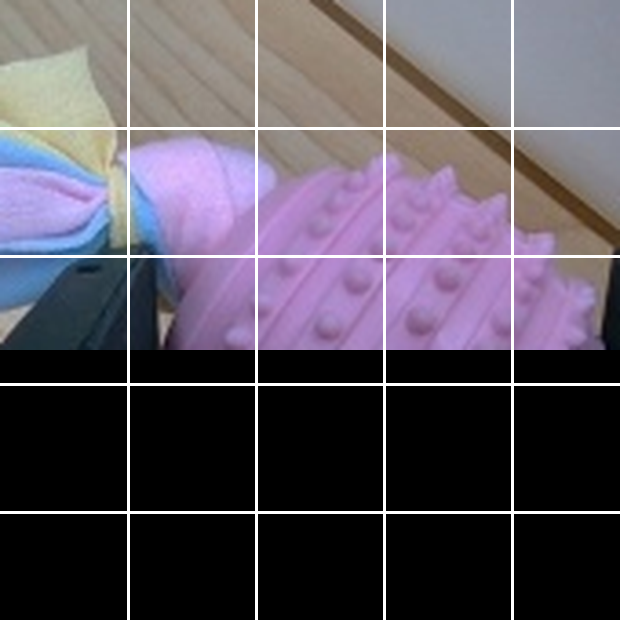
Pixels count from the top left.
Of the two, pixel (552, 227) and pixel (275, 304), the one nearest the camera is pixel (275, 304).
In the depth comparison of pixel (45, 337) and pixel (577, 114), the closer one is pixel (45, 337).
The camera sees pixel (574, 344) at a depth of 8.8 cm.
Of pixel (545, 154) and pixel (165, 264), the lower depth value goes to pixel (165, 264).
